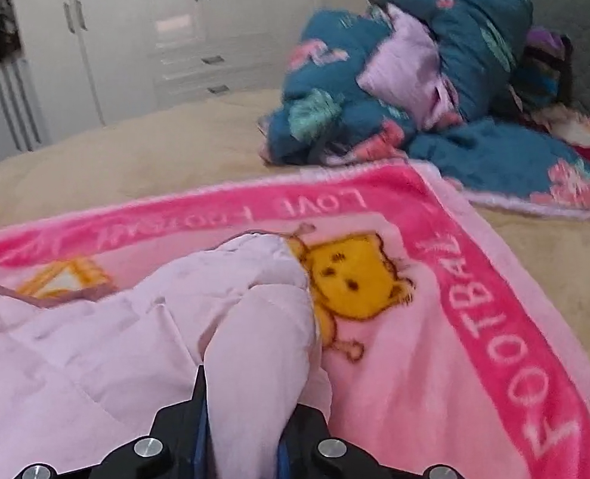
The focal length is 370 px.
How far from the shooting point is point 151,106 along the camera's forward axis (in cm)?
218.0

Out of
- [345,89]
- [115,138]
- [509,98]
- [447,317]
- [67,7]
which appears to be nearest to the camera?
[447,317]

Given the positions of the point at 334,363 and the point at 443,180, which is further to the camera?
the point at 443,180

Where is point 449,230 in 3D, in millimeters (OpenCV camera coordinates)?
(192, -15, 425)

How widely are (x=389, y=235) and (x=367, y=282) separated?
93 mm

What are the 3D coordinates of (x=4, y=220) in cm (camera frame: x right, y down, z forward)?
(-63.4, -6.6, 62.4)

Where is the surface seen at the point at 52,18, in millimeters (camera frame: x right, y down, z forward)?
(-1432, -1494, 1632)

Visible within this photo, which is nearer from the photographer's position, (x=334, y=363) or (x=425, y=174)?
(x=334, y=363)

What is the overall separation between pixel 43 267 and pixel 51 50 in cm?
219.1

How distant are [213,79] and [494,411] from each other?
2422mm

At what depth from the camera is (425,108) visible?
0.674 metres

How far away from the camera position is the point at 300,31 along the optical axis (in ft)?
7.258

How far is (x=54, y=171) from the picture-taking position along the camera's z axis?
87.9 centimetres

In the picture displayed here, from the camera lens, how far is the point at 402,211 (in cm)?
47.2

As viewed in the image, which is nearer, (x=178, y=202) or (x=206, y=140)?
(x=178, y=202)

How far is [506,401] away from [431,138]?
1.676 ft

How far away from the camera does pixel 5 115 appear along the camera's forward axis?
2259 mm

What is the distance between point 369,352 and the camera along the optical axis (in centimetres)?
27.3

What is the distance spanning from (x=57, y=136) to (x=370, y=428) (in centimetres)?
258.8

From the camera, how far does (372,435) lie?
0.213m

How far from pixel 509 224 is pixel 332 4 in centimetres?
233.4

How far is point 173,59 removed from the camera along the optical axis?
2.069 meters

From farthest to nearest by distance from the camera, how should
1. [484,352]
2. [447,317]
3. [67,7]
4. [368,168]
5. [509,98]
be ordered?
[67,7], [509,98], [368,168], [447,317], [484,352]
